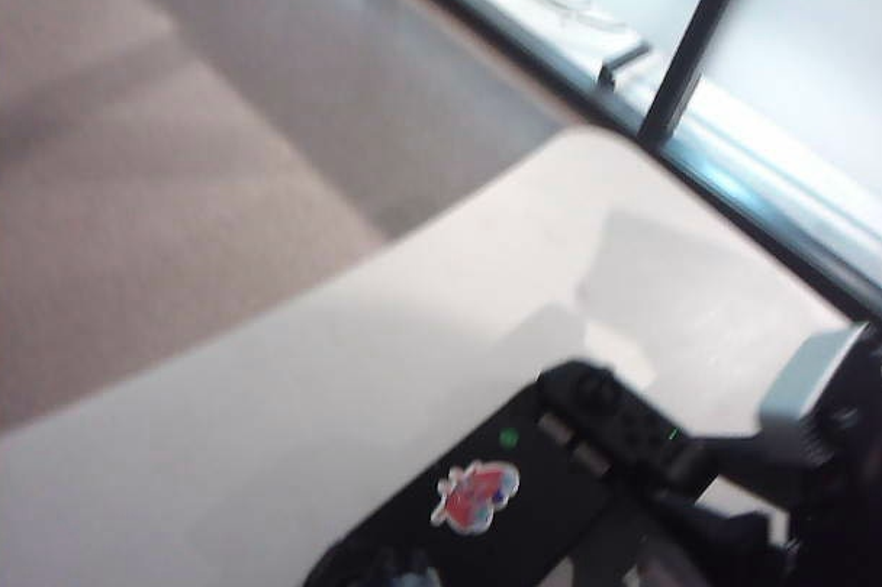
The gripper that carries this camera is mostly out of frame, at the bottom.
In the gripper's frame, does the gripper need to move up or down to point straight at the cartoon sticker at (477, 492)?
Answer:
down
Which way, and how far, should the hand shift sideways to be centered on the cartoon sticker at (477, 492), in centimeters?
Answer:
right 1.5 cm
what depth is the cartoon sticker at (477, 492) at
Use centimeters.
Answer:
34.4 cm
